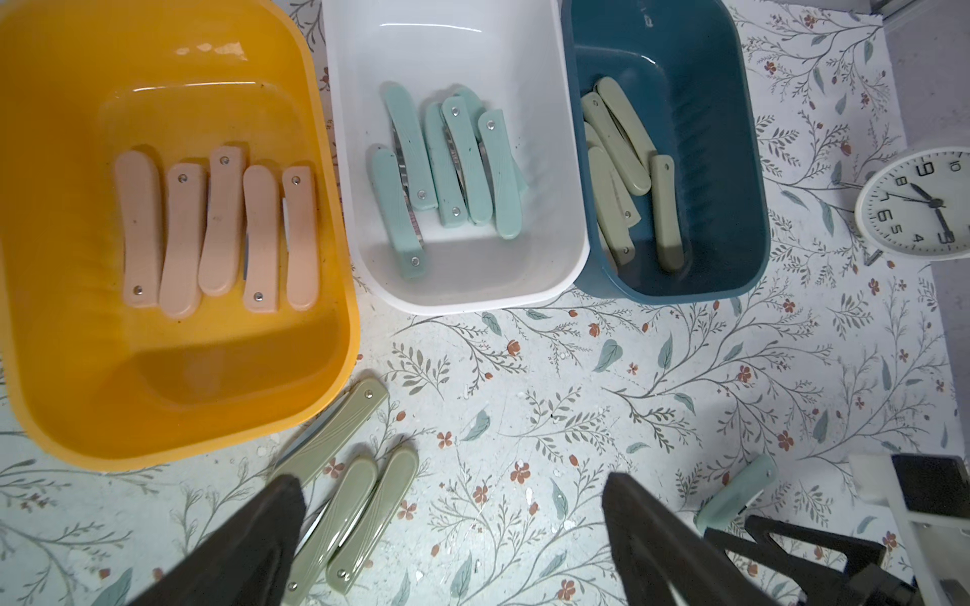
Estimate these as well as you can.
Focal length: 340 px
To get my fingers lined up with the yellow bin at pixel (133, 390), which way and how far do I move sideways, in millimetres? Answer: It's 214mm to the left.
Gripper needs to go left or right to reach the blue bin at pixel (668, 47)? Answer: I'd say right.
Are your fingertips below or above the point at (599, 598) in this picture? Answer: In the picture, the fingertips are above the point at (599, 598).
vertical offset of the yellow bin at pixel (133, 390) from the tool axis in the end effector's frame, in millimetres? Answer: Move the gripper 61mm down.
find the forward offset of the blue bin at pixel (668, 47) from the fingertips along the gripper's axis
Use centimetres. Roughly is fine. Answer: That'd be 31cm.
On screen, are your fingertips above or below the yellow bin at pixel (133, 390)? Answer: The fingertips appear below the yellow bin at pixel (133, 390) in the picture.
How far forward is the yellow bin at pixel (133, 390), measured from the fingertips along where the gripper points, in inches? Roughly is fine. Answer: It's 4in.
